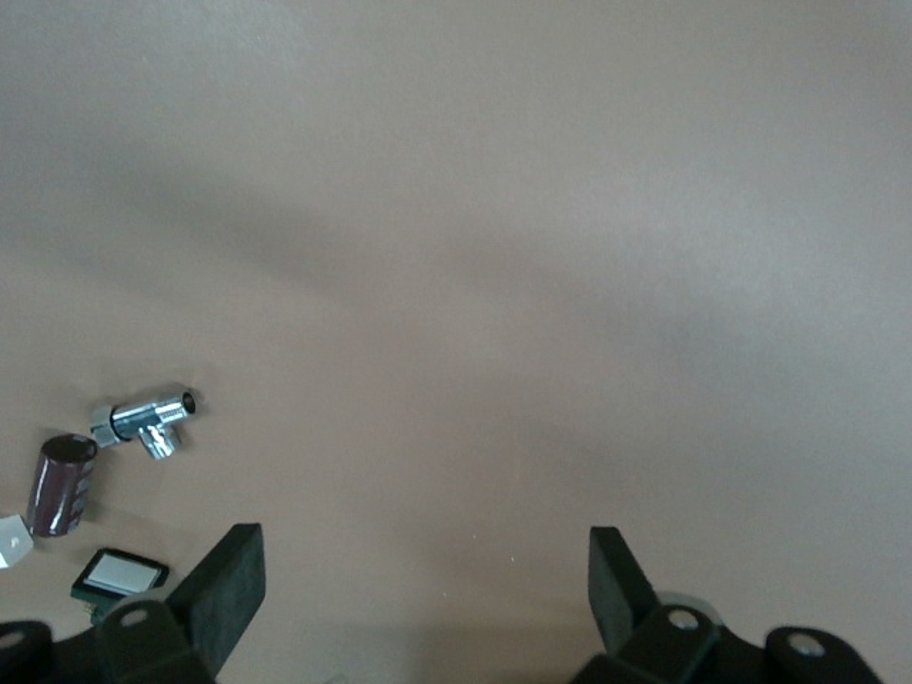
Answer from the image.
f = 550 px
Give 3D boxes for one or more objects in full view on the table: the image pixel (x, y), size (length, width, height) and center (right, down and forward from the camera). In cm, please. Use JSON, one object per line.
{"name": "chrome metal pipe fitting", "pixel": [153, 421], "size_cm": [5.9, 3.9, 2.3], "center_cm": [-19.0, 5.2, 34.6]}
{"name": "dark brown cylinder", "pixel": [64, 466], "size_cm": [6.4, 3.0, 2.7], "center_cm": [-25.0, 9.1, 35.5]}

